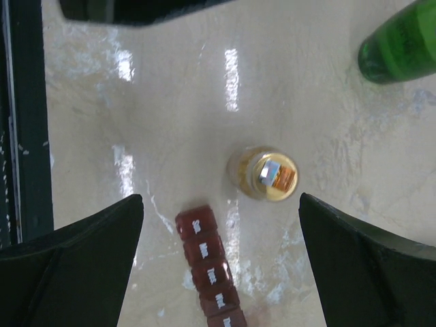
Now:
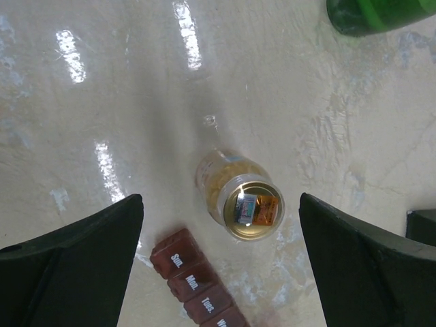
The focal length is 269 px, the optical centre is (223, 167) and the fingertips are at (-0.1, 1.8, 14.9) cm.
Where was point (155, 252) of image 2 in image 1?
[179, 216]
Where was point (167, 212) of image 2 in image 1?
[197, 186]
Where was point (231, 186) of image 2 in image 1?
[261, 154]
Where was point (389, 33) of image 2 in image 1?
[406, 86]
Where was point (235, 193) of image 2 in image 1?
[264, 160]
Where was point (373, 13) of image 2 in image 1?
[393, 63]
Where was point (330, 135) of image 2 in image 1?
[344, 158]
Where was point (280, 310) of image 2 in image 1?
[272, 308]
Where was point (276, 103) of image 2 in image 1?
[305, 120]
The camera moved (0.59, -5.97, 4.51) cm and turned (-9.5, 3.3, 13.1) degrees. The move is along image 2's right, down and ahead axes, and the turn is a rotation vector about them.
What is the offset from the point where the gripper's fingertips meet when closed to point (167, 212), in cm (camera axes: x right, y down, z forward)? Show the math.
In image 1: (197, 186)
Lens distortion: small
Without the rotation = (197, 186) rotated by (9.5, -3.3, -13.1) degrees = (181, 149)
Shift in y = 149 - 212 = -63 px
Pixels from centre = 149 - 167 = -18 px
Depth = (focal length * move down - pixels from centre * move ahead) / shift = (269 * (-5.97) - (-18) * 4.51) / (-63) = (-1605.93 - (-81.18)) / (-63) = -1524.75 / (-63) = 24.2 cm
Right of the camera = (x - centre x) * depth / focal length = (167 - 223) * 24.2 / 269 = -5.0 cm
Down from the camera = (y - centre y) * depth / focal length = (212 - 167) * 24.2 / 269 = 4.0 cm
From the fingertips = (right, down, depth) - fingertips = (-5.0, 4.0, 24.2) - (-0.1, 1.8, 14.9) = (-4.9, 2.2, 9.3) cm
Between the fingers? no
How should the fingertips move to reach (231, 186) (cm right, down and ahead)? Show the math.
In image 1: (261, 154)
Lens distortion: small
Without the rotation = (261, 154) rotated by (9.5, -3.3, -13.1) degrees = (237, 102)
Shift in y = 102 - 186 = -84 px
Pixels from centre = 102 - 167 = -65 px
Depth = (focal length * move down - pixels from centre * move ahead) / shift = (269 * (-5.97) - (-65) * 4.51) / (-84) = (-1605.93 - (-293.15)) / (-84) = -1312.78 / (-84) = 15.6 cm
Right of the camera = (x - centre x) * depth / focal length = (231 - 223) * 15.6 / 269 = 0.5 cm
Down from the camera = (y - centre y) * depth / focal length = (186 - 167) * 15.6 / 269 = 1.1 cm
From the fingertips = (right, down, depth) - fingertips = (0.5, 1.1, 15.6) - (-0.1, 1.8, 14.9) = (0.6, -0.7, 0.7) cm
Between the fingers? maybe
